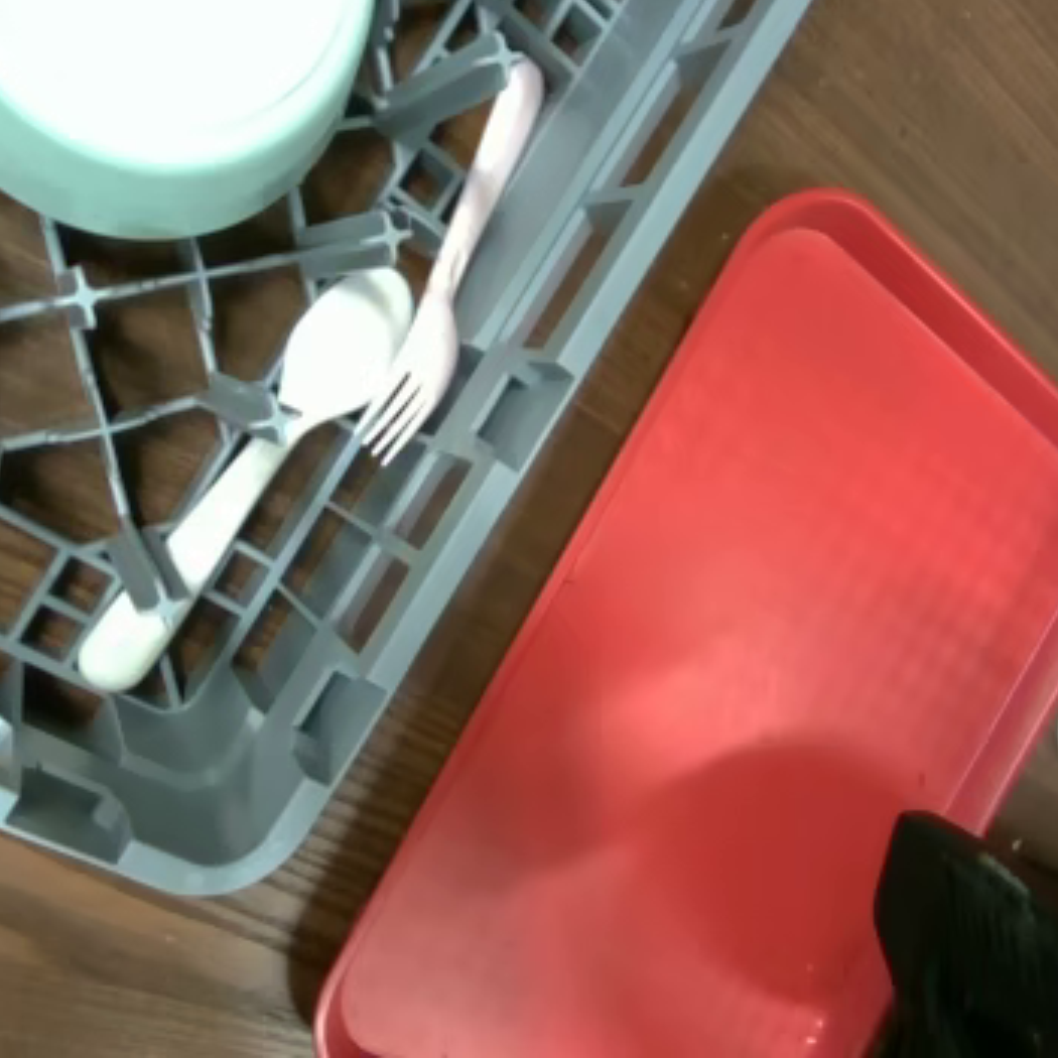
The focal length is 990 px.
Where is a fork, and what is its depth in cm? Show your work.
Pixel: (454, 243)
Endpoints: (381, 463), (540, 71)
Apparent size = √((540 - 381)² + (463 - 71)²) = 423 px
Actual size ≈ 13.8 cm
Depth = focal length × actual size / apparent size = 990 × 13.8 / 423 = 32.3 cm
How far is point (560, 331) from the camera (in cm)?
26.4
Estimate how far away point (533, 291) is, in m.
0.289
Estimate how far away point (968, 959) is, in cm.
8.0
